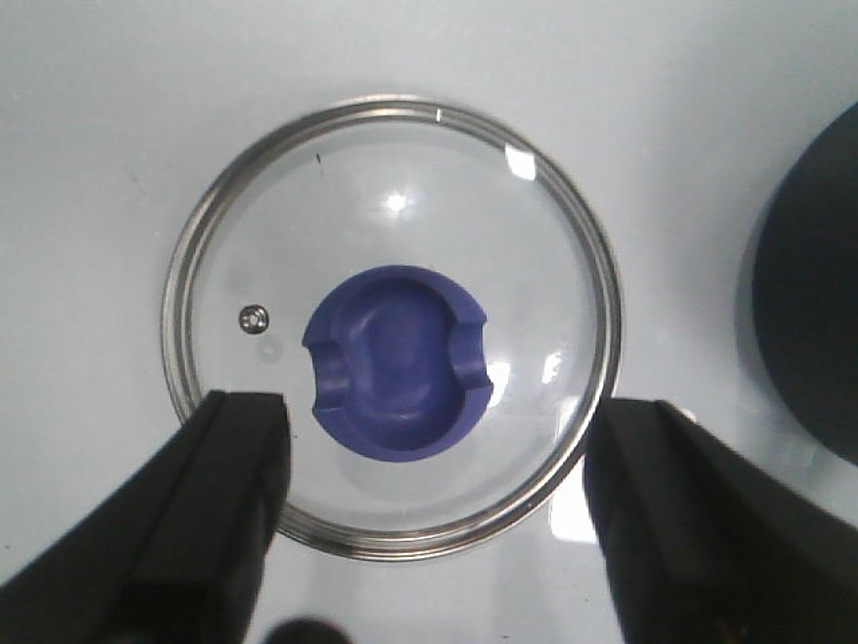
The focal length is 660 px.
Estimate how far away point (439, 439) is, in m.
0.206
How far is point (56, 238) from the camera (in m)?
0.245
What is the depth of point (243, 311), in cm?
25.1
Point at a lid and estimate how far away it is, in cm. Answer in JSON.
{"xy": [477, 345], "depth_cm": 20.5}
